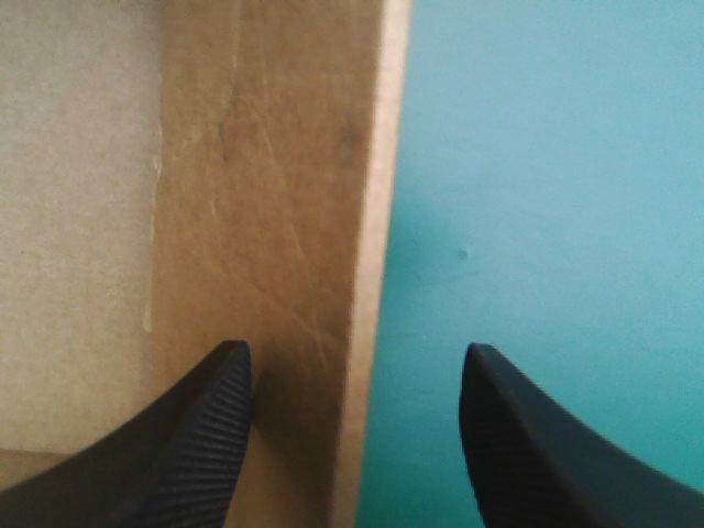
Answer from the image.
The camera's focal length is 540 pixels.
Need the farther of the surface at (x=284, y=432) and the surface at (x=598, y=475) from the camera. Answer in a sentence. The surface at (x=284, y=432) is farther.
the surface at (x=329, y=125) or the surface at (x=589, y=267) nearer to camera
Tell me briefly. The surface at (x=329, y=125).
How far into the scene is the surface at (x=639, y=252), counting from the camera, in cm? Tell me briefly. Close to 20.1 cm.
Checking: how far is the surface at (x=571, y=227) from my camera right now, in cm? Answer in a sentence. Its depth is about 19.9 cm.
